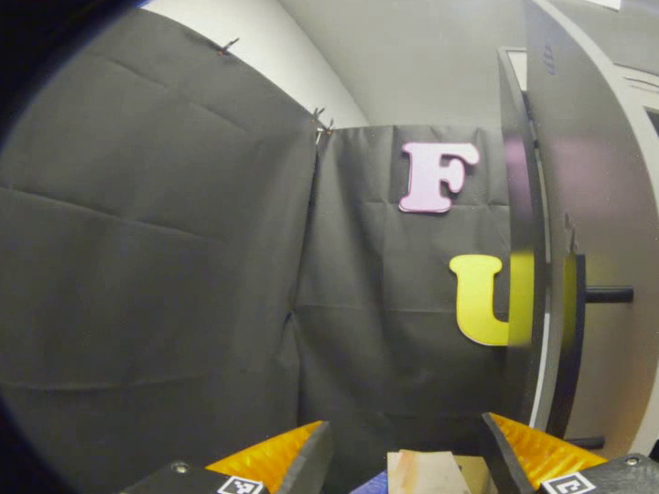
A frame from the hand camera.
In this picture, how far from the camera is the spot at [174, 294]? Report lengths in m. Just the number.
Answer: 0.679
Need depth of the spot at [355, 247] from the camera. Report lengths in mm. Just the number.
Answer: 1009
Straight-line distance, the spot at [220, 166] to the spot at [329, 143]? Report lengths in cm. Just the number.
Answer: 52.8
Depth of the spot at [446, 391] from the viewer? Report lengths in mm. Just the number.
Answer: 781
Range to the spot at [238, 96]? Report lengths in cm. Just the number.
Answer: 83.9
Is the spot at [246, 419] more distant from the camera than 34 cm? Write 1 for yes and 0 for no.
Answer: 1
